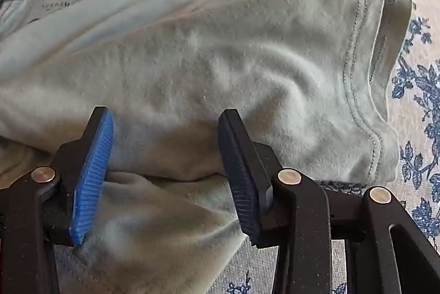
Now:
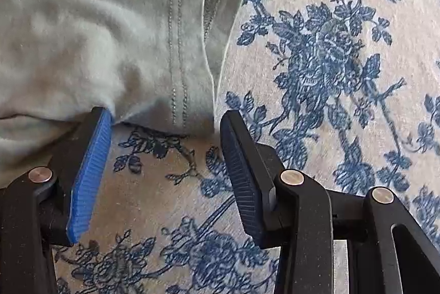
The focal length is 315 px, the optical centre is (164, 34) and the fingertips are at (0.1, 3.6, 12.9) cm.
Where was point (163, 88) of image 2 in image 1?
[363, 142]
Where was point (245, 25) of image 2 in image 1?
[395, 79]
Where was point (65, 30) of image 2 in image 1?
[256, 81]
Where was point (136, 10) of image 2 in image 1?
[316, 63]
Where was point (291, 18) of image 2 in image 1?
[427, 72]
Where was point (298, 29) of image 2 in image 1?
[434, 83]
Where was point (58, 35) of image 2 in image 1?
[248, 87]
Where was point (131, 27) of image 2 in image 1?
[316, 81]
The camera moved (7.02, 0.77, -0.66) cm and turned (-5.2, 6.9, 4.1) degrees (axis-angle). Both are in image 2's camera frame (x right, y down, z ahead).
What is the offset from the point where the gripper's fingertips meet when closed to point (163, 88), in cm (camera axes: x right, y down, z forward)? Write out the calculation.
Same point in image 1: (363, 142)
Lens distortion: too large to triangulate
Estimated depth ≈ 12.7 cm
Right of the camera = (x − centre x) × depth / focal length = (163 − 164) × 12.7 / 315 = 0.0 cm
Down from the camera = (y − centre y) × depth / focal length = (88 − 34) × 12.7 / 315 = 2.2 cm
From the fingertips = (right, down, depth) − fingertips = (0.0, 2.2, 12.7) − (0.1, 3.6, 12.9) = (-0.1, -1.4, -0.2) cm
If I closed now, would that point be between the fingertips? maybe
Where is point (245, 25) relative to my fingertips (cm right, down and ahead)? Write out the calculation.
Same point in image 1: (395, 79)
Lens distortion: too large to triangulate
Estimated depth ≈ 16.4 cm
Right of the camera = (x − centre x) × depth / focal length = (245 − 164) × 16.4 / 315 = 4.2 cm
Down from the camera = (y − centre y) × depth / focal length = (25 − 34) × 16.4 / 315 = -0.5 cm
From the fingertips = (right, down, depth) − fingertips = (4.2, -0.5, 16.4) − (0.1, 3.6, 12.9) = (4.1, -4.1, 3.5) cm
If I closed now, would that point be between the fingertips? no
